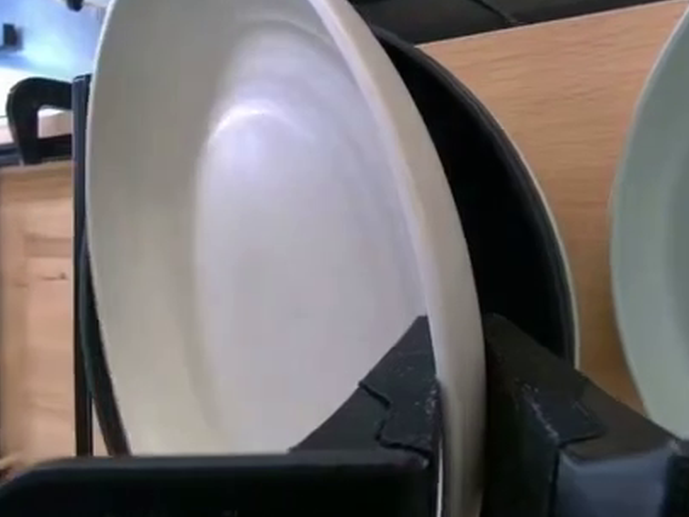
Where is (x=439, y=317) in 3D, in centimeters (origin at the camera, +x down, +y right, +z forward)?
(0.8, 1.4, 7.7)

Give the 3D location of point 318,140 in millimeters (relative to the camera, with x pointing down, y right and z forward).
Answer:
(-31, -6, 144)

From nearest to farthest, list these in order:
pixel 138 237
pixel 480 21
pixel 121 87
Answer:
pixel 121 87 < pixel 138 237 < pixel 480 21

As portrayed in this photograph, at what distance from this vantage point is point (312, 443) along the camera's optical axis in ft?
0.205

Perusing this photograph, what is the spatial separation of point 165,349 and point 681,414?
170 millimetres

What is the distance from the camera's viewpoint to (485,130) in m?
0.130

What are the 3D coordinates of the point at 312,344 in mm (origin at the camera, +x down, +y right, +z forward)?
(24, -8, 157)

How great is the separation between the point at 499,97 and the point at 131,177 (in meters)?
0.134

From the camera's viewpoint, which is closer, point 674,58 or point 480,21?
point 674,58

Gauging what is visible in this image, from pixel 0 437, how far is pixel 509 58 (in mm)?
673

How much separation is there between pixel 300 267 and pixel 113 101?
9.5cm

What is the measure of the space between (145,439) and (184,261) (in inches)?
2.55

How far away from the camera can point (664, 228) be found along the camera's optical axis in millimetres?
131

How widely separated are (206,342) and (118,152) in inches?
2.96

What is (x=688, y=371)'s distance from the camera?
12.9 centimetres

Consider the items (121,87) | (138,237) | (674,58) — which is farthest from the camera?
(138,237)

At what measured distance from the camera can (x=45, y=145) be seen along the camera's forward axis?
55.0 cm

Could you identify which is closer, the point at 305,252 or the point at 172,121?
the point at 305,252

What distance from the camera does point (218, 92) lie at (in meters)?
0.176

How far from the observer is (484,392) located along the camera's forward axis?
0.084m

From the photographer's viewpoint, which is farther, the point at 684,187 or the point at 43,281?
the point at 43,281

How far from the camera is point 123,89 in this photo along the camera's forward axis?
192 millimetres

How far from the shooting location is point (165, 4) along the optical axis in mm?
163
